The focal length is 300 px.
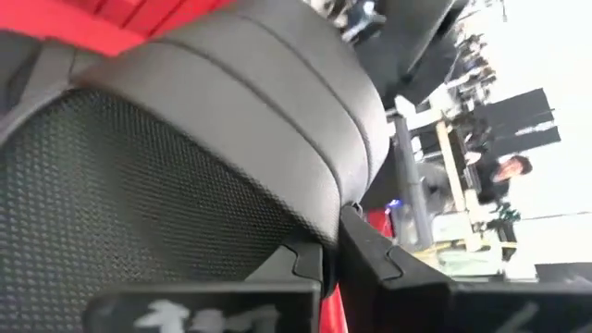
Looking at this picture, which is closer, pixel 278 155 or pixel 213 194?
pixel 278 155

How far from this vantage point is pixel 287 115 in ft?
0.286

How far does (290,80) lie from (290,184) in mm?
34

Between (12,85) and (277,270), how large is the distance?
0.321 meters

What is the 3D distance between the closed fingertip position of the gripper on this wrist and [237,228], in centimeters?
3.6

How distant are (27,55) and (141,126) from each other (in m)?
0.269

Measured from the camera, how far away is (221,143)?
0.237 ft

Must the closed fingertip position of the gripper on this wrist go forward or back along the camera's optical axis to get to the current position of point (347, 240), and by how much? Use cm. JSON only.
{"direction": "back", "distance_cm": 3.0}

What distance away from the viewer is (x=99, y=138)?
0.322ft

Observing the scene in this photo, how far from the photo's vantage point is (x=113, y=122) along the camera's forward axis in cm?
9.9

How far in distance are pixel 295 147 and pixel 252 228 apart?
0.158 feet

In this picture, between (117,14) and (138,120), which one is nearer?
(138,120)

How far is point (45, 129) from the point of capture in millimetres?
87

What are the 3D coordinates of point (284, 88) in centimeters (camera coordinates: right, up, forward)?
(-0.4, 2.4, 9.0)

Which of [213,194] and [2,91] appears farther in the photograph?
[2,91]

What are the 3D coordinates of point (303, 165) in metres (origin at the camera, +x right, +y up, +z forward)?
(0.002, 0.001, 0.085)

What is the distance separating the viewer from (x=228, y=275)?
115mm

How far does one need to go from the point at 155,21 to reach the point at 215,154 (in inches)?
14.99

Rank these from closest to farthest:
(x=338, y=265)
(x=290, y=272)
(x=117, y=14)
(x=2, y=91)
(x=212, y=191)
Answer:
(x=290, y=272) → (x=338, y=265) → (x=212, y=191) → (x=2, y=91) → (x=117, y=14)

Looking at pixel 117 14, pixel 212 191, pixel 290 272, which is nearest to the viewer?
pixel 290 272

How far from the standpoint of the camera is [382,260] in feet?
0.213

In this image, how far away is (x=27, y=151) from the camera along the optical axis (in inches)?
3.34

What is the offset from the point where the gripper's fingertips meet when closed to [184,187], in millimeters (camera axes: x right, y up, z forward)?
(-53, 12, 5)

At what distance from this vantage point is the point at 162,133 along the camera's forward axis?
10.7cm

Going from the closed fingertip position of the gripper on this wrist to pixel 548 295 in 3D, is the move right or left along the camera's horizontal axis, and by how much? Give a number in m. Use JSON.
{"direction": "right", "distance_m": 0.018}

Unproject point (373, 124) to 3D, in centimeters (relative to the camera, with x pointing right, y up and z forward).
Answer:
(3.0, 1.7, 11.5)
